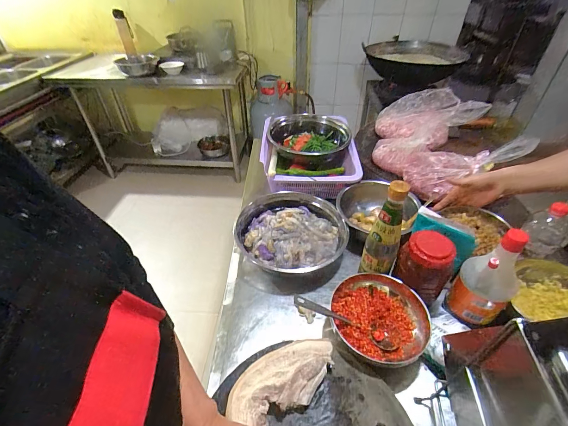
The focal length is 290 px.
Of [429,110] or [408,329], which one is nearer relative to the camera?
[408,329]

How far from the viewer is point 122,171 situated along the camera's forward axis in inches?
92.38

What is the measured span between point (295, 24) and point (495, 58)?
1.456 m

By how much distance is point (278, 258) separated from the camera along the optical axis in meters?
0.649

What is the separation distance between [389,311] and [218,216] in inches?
62.78

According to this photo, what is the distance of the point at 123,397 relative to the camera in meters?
0.175

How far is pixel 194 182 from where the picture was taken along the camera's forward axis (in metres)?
2.307

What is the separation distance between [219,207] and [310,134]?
1.199 meters

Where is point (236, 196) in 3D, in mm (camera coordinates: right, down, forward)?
(-350, -125, 2152)

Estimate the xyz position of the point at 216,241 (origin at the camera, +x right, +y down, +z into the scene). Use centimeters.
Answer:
(-43.2, 17.8, 187.4)

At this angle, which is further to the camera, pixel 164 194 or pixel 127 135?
pixel 127 135

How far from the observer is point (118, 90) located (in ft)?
7.565

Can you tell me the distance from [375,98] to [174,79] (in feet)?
4.429

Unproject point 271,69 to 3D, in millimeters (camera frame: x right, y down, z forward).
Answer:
(-119, -1302, 2666)

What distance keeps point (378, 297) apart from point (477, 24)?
85.33 inches

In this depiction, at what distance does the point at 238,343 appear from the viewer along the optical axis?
0.546m

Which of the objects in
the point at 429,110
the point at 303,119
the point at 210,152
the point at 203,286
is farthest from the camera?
the point at 210,152

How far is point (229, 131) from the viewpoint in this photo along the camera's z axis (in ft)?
7.083

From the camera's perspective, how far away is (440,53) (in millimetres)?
1643

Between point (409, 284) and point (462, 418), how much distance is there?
210 mm

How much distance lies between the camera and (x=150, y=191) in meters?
2.295

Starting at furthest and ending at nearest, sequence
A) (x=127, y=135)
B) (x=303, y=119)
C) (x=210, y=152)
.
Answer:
(x=127, y=135) > (x=210, y=152) > (x=303, y=119)
